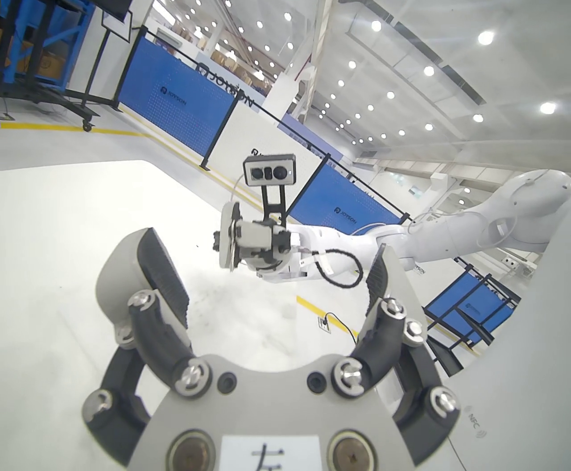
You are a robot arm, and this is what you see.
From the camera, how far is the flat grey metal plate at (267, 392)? 0.06 metres.
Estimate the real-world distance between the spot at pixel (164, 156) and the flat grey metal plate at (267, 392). 3.10 metres.
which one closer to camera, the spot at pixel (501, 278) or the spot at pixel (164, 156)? The spot at pixel (164, 156).
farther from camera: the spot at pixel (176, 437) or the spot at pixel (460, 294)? The spot at pixel (460, 294).
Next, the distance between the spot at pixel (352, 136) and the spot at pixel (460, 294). 5.08 metres.
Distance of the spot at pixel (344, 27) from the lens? 4.03 metres.
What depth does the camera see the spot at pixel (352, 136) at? 6.49 metres.
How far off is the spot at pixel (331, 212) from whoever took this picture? 3.42 metres.
